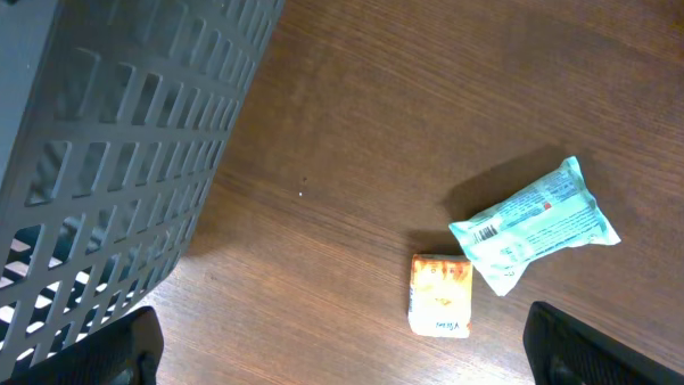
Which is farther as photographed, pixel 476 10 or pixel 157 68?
pixel 476 10

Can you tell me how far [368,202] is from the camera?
0.368m

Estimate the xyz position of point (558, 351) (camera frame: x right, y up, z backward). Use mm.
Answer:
(47, -34, -78)

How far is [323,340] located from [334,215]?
13.2 cm

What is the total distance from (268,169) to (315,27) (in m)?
0.145

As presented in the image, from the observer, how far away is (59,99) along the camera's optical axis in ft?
0.424

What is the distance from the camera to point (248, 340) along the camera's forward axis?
39.4 centimetres

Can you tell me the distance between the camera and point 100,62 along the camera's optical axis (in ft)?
0.457

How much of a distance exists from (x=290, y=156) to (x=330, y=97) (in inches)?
2.76

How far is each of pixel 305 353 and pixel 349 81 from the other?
28.3 cm

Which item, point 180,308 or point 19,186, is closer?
point 19,186

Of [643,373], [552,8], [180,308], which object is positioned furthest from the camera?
[180,308]

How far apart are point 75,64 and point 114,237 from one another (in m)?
0.115

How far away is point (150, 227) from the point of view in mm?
259

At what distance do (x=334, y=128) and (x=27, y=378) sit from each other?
31.9 centimetres

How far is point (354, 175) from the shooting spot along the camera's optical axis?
366 millimetres

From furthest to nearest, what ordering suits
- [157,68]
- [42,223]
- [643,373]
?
[157,68] → [42,223] → [643,373]

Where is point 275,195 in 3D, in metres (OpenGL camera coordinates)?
(-0.067, -0.003, -0.376)

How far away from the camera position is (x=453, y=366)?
375mm

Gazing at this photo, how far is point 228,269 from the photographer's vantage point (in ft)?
1.274

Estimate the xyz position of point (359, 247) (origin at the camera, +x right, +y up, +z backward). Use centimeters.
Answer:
(1.7, -5.6, -37.3)

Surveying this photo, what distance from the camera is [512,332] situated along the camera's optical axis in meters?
0.365

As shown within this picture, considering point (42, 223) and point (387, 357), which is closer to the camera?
point (42, 223)
